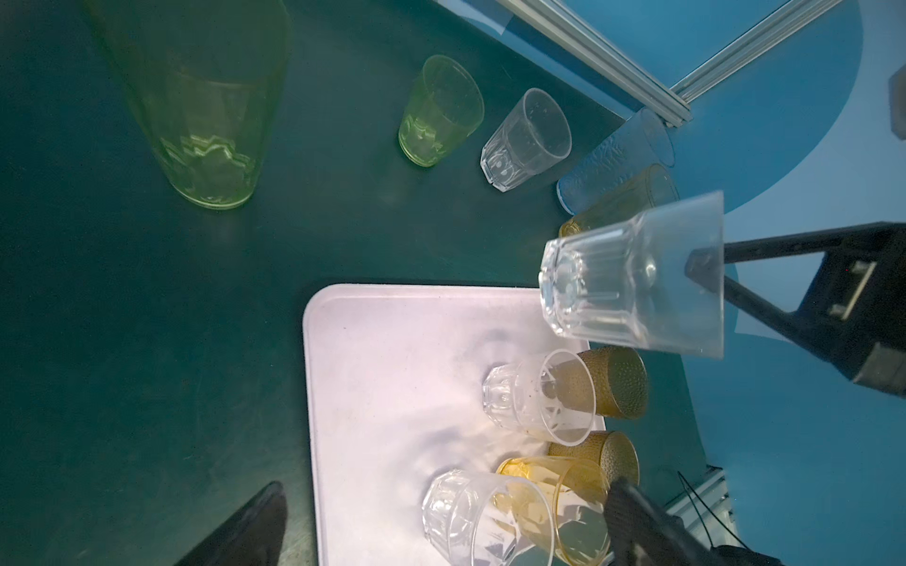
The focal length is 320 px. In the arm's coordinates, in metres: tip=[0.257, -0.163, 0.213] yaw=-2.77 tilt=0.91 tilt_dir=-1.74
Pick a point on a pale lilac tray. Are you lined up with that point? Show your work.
Pale lilac tray: pixel (382, 367)
Spot straight below the gripper: (312, 431)
Offset right in the picture ≈ 0.057 m
Offset up in the picture ≈ 0.049 m
Picture right, in the arm's axes = (cos(yaw), sin(yaw)) = (cos(-2.77), sin(-2.77)) = (-0.932, -0.363)
Picture up, in the arm's axes = (-sin(yaw), cos(yaw)) = (0.363, -0.932)
Move = offset right × picture right + offset up × picture up = 0.057 × (-0.932, -0.363) + 0.049 × (0.363, -0.932) = (-0.035, -0.066) m
Goal = tip + move = (0.257, -0.163) + (-0.035, -0.066) = (0.222, -0.229) m
Length of the move = √((-0.035)² + (-0.066)²) = 0.075 m
Lined up (within 0.02 m)? 0.075 ≥ 0.02, so no
